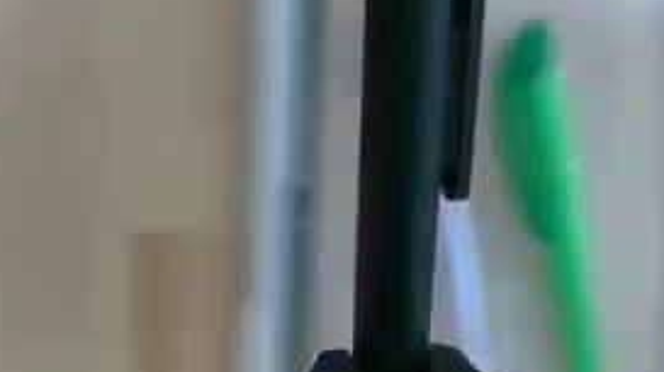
Q1. depth of the dark pen seen at x=402, y=142
(Unit: m) Just the number.
A1. 0.09

Q2. The surface at x=40, y=178 is how far from the camera in m? Just the number.
A2. 0.17

Q3. What depth would a depth sensor at the camera report for the surface at x=237, y=322 in m? Just the number.
A3. 0.18

Q4. From the camera's viewpoint, is the surface at x=288, y=205 closer in than the surface at x=648, y=336? Yes or no?
A4. yes

Q5. Tell me the distance between the surface at x=237, y=322 and the surface at x=412, y=127. (Unit: m) Just the number.
A5. 0.10

Q6. Say whether the surface at x=88, y=66 is located less than 0.1 m from the camera that shot this. Yes or no?
A6. no

Q7. farther from camera: the surface at x=76, y=278 than the surface at x=412, y=127? Yes or no?
A7. yes

Q8. Using depth, how far is the surface at x=288, y=205 from the dark pen seen at x=402, y=142 in m? Just the number.
A8. 0.09

